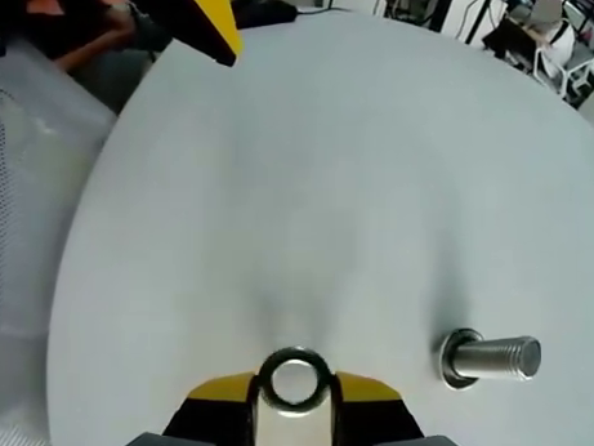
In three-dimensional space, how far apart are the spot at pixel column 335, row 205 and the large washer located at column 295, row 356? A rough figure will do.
9 centimetres
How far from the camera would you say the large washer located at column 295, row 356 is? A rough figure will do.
11 centimetres
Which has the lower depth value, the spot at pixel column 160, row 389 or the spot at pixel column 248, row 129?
the spot at pixel column 160, row 389
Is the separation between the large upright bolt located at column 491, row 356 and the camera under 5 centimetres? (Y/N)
N
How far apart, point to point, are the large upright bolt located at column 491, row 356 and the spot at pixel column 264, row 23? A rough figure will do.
39 centimetres
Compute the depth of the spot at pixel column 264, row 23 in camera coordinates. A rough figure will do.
28 centimetres
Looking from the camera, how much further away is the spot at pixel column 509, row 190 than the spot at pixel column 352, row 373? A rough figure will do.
6 centimetres
